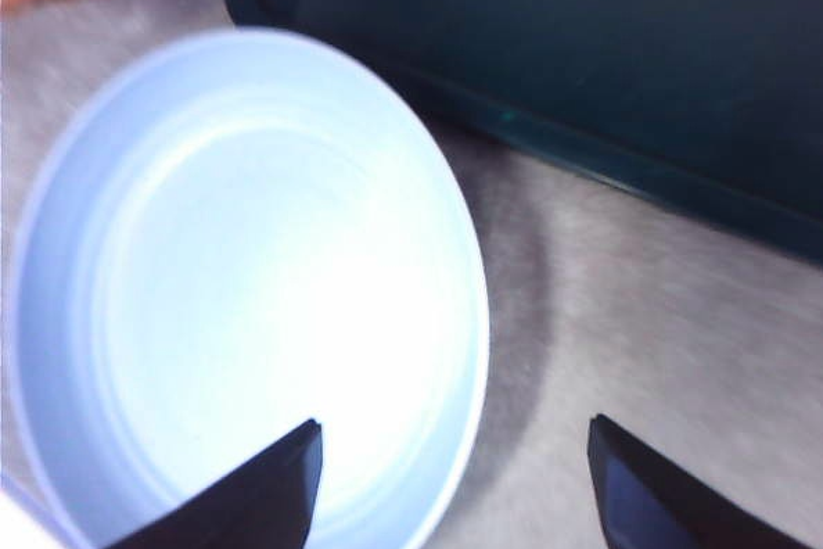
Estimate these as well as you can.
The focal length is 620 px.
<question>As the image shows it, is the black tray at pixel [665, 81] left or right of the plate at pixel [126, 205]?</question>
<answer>right</answer>
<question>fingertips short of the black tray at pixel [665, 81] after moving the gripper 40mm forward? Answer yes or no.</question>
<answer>yes</answer>
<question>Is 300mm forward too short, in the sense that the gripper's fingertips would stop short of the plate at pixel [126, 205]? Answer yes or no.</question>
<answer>no</answer>
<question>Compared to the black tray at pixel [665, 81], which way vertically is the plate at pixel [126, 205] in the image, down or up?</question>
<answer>down</answer>
